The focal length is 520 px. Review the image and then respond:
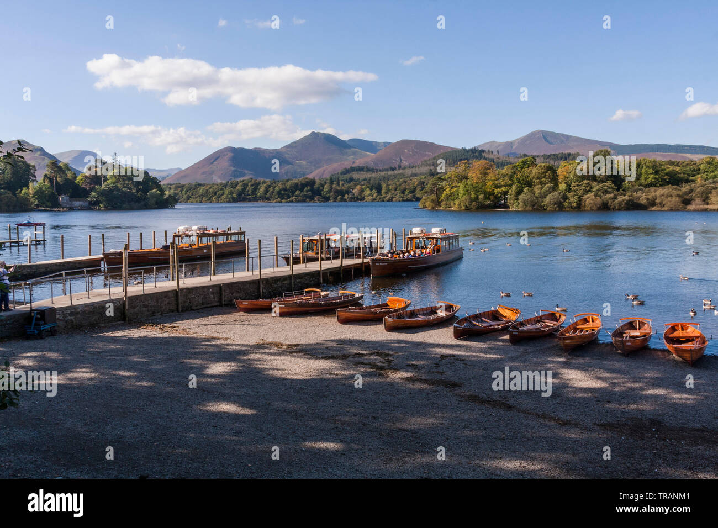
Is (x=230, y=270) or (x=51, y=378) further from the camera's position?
(x=230, y=270)

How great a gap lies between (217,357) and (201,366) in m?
1.33

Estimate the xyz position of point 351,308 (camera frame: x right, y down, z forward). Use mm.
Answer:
(-378, 2253, 26359)

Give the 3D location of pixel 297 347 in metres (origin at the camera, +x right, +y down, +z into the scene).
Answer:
(-2.43, 3.31, 20.72)

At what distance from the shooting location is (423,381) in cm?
1658

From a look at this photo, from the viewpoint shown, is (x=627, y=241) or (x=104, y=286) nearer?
(x=104, y=286)

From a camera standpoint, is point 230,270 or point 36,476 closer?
point 36,476

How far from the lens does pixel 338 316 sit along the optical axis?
1006 inches

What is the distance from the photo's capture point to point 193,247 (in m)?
57.4

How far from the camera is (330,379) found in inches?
650

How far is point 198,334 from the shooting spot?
22.3 m

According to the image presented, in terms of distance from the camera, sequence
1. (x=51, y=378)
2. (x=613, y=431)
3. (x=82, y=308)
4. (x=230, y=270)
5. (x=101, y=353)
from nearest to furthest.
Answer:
1. (x=613, y=431)
2. (x=51, y=378)
3. (x=101, y=353)
4. (x=82, y=308)
5. (x=230, y=270)

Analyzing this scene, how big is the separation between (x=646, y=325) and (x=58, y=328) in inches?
979

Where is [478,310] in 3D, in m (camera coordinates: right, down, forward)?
(7.17, 2.81, 31.33)

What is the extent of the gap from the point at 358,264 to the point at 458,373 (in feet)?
90.0

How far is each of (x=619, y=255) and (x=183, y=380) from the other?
54.2 m

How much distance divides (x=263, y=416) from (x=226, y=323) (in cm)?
1259

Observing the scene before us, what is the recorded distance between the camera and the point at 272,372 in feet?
56.2

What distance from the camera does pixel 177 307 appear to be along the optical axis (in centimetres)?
2727

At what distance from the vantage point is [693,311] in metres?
28.5

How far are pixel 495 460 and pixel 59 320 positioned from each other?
736 inches

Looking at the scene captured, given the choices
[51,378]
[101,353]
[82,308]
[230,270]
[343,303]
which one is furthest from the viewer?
[230,270]

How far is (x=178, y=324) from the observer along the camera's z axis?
24.4 meters
